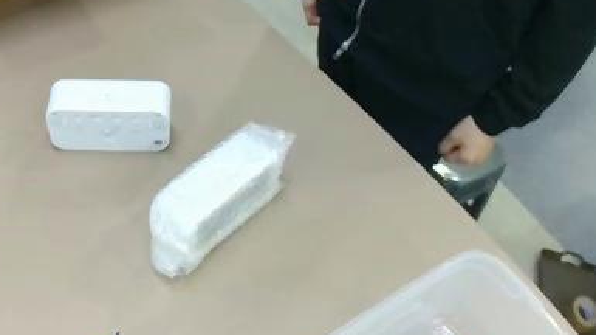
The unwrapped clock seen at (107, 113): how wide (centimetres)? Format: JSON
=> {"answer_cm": 8.0}
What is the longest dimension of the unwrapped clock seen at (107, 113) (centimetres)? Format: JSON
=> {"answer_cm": 13.7}
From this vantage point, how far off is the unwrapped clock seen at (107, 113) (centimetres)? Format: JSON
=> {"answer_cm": 57.9}
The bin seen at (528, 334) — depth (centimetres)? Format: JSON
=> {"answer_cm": 46.2}
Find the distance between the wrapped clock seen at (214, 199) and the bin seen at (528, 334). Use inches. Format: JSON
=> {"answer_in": 12.5}
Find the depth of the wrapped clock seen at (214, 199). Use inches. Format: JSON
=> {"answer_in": 20.2}
